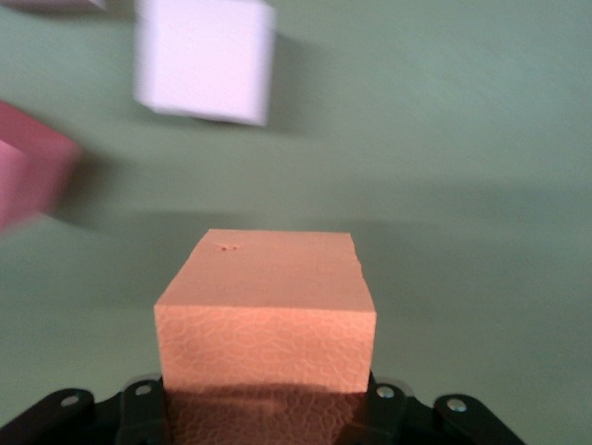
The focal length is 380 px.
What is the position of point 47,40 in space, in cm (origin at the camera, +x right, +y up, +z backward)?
(-16.0, 11.7, -24.3)

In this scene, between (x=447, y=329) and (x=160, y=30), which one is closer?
(x=160, y=30)

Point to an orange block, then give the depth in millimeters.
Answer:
[266,308], 104 millimeters

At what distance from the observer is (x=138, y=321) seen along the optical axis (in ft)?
0.976

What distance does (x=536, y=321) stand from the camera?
1.058 ft

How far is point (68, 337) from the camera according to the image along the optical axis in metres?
0.297

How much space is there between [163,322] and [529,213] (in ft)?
0.966

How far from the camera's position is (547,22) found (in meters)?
0.260

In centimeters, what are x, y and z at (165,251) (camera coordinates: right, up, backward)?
(-9.8, -2.2, -28.4)

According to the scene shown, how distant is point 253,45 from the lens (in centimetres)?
19.2

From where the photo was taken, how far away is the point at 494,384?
1.103 feet

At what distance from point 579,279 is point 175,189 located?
1.102 ft

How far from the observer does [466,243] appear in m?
0.299

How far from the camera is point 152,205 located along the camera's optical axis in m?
0.275

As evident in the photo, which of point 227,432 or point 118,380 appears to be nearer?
point 227,432

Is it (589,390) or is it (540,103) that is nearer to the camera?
(540,103)

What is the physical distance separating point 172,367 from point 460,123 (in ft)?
0.831

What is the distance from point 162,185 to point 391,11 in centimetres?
19.7
